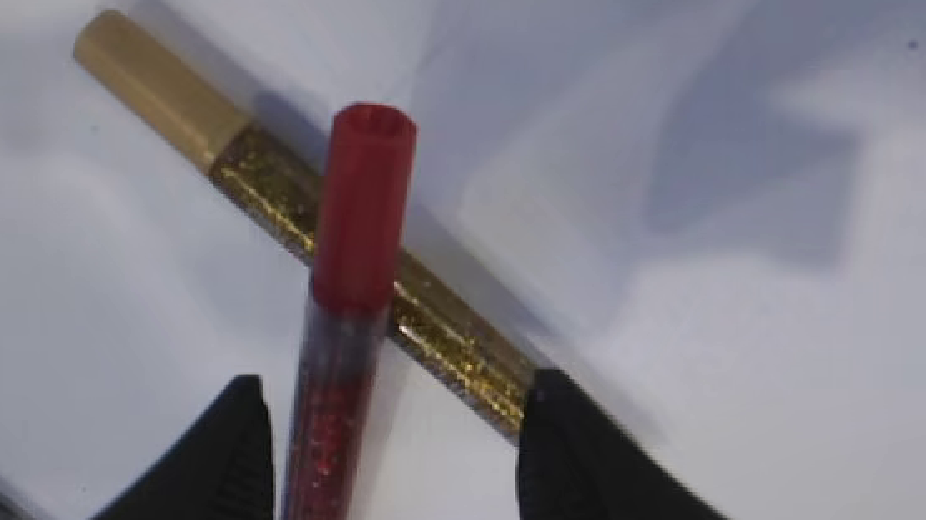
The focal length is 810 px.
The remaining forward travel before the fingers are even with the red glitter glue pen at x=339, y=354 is 0.8 in.
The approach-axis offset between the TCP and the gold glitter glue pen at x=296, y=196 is 1.4 in.
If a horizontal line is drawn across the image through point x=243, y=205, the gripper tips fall below it.
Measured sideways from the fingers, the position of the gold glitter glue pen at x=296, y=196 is 0.6 in to the left.
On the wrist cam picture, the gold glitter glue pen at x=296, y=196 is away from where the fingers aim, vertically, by 0.7 in up.
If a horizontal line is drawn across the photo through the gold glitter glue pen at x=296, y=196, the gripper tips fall below it.
